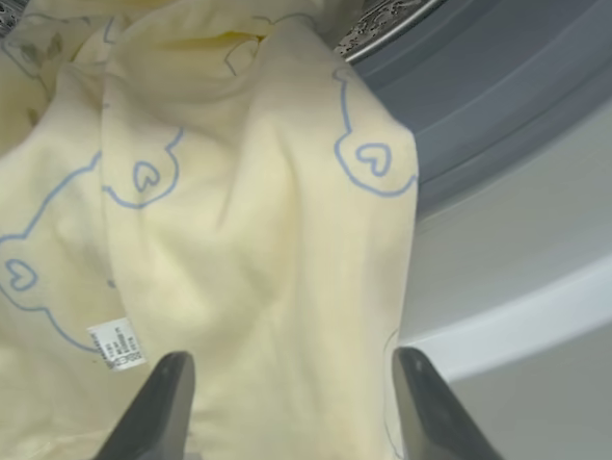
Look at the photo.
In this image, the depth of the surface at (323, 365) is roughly 12.0 cm.
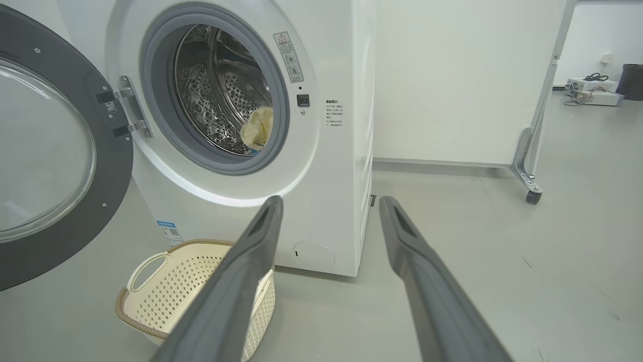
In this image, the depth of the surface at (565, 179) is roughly 98.6 cm.
